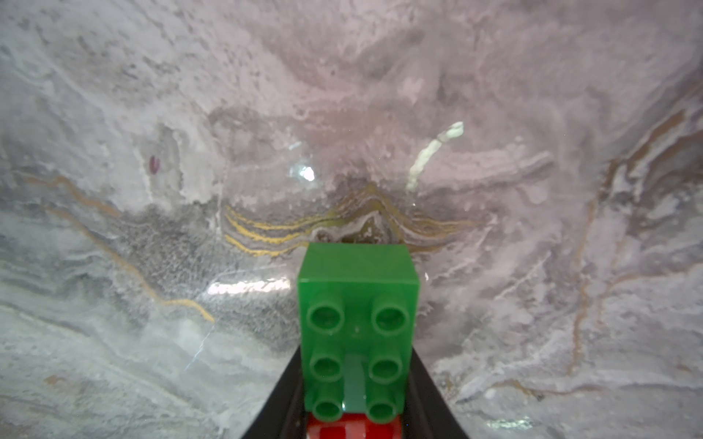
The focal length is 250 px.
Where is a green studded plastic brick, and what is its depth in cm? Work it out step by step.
Pixel: (357, 281)
Opposite edges: (301, 331), (412, 335)
Apparent span = √((412 − 301)² + (335 − 331)²) = 111 px
True span ≈ 3.1 cm
Distance = focal length × true span / apparent span = 250 × 3.1 / 111 = 7.0 cm
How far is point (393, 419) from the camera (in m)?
0.074
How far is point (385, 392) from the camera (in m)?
0.072
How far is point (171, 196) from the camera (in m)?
0.078
